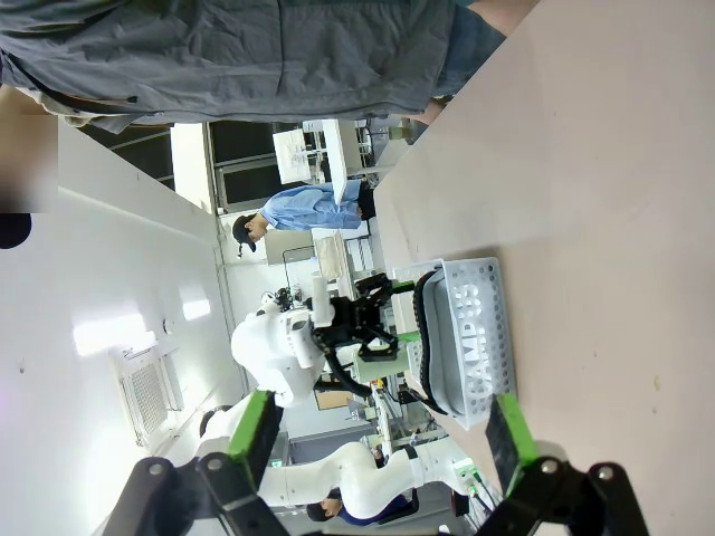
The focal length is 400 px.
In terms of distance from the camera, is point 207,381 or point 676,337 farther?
point 207,381

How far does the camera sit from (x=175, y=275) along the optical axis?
3.56 meters

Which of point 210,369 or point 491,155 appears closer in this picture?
point 491,155

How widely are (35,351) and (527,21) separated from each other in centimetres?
222.4

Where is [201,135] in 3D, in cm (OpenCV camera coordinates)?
(-183.3, -164.1, 429.9)

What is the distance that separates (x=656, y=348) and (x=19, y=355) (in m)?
2.18

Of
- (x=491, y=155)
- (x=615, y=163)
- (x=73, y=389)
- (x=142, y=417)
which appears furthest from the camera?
(x=142, y=417)

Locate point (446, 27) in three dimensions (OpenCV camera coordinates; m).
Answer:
(0.113, -0.320, 0.444)

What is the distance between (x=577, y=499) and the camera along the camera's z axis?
0.08 m

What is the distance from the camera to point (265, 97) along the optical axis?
48.8 cm

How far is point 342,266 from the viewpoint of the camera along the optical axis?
2390mm

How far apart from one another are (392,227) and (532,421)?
2.116 ft

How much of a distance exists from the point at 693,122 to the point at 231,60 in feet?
1.52

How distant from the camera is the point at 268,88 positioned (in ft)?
1.56

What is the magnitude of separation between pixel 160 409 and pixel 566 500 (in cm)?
317.5

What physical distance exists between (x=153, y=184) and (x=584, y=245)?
3.66 meters

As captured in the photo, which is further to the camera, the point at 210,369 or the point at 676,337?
the point at 210,369

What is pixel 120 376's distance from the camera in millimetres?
2264

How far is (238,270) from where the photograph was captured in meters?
5.03

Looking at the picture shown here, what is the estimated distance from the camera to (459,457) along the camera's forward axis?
95.6cm

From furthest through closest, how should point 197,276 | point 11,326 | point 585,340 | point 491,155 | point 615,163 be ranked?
point 197,276, point 11,326, point 491,155, point 585,340, point 615,163

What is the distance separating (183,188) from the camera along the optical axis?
4.39 metres

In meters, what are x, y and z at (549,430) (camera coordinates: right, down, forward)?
(0.209, 0.170, 0.387)
